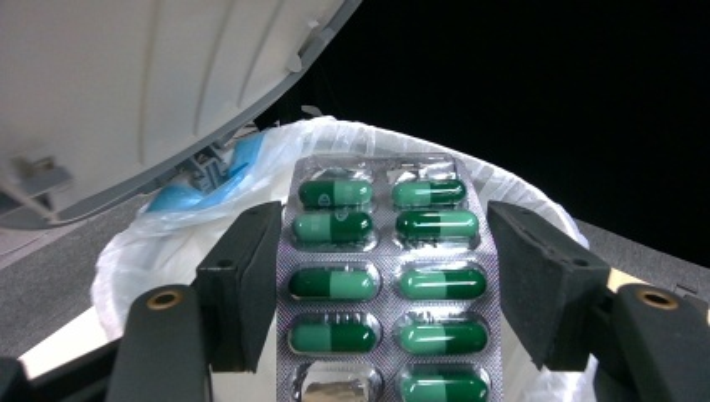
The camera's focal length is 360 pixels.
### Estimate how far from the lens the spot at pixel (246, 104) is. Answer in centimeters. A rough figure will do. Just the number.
22

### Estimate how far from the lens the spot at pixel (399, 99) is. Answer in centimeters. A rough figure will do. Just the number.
126

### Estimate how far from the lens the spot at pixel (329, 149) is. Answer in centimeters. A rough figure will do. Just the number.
26

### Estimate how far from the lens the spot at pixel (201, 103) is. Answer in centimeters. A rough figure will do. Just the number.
18

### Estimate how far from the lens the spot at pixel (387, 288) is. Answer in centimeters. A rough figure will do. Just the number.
8

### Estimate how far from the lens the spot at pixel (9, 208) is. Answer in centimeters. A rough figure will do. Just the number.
12

